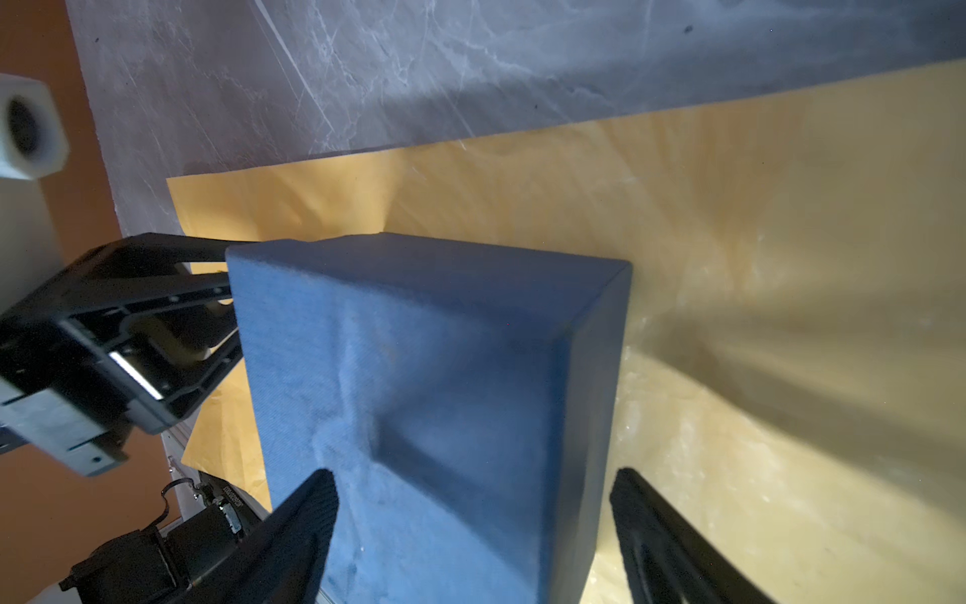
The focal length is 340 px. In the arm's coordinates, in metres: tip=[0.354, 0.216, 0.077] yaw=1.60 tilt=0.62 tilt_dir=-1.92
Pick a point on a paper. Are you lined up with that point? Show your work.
Paper: pixel (783, 208)
Going straight down, the gripper lands at: (474, 488)
Error right in the picture ~ 0.062 m
Error up in the picture ~ 0.071 m
Picture right, in the arm's axes = (cos(yaw), sin(yaw)) = (cos(1.60), sin(1.60)) = (-0.029, 1.000)
Picture up, in the arm's axes = (-sin(yaw), cos(yaw)) = (-1.000, -0.029)
Move = error right * picture right + error up * picture up = 0.062 * (-0.029, 1.000) + 0.071 * (-1.000, -0.029) = (-0.073, 0.060) m
Goal = tip + move = (0.354, 0.216) + (-0.073, 0.060) = (0.281, 0.276) m
Length of the move = sqrt((-0.073)**2 + 0.060**2) = 0.094 m
Lined up (within 0.02 m)? 0.094 >= 0.02, so no
